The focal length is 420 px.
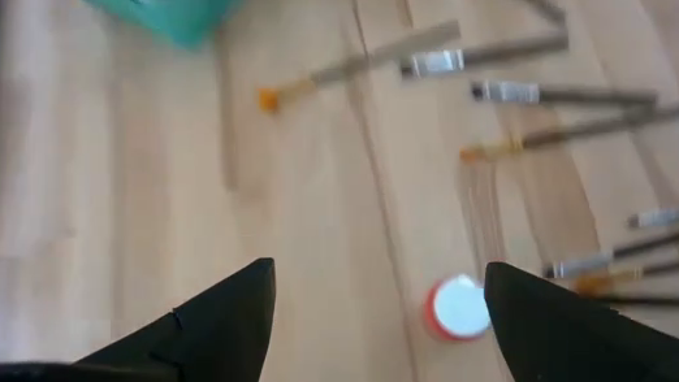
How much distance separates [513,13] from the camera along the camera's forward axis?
34.4cm

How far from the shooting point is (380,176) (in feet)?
1.035

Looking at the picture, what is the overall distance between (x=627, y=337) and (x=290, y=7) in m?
0.373

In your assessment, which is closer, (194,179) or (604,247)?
(604,247)

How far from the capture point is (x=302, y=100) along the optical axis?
34.4 centimetres

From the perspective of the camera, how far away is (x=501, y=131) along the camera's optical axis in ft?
1.030

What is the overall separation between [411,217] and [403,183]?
2.6 centimetres

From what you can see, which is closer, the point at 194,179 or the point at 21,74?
the point at 194,179

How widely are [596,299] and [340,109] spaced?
0.226 metres

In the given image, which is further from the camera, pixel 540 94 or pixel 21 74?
pixel 21 74

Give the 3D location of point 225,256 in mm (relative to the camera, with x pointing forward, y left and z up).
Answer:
(311, 84, -49)

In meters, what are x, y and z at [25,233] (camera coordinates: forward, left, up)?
(0.339, 0.254, -0.034)

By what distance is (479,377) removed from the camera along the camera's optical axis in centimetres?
26.5

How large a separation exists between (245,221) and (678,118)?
0.324 metres

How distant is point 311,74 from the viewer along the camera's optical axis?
1.152ft

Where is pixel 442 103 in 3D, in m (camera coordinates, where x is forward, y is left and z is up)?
(0.328, -0.080, 0.068)

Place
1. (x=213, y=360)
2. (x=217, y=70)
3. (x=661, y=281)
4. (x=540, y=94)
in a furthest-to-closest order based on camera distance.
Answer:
(x=217, y=70) > (x=540, y=94) > (x=661, y=281) > (x=213, y=360)

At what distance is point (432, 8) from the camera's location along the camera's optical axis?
0.356m

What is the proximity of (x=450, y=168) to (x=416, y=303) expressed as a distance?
101 mm

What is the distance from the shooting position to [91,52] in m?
0.389

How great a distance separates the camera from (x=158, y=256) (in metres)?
0.318

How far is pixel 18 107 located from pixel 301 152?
0.268m

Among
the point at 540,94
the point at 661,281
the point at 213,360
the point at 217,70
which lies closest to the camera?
the point at 213,360
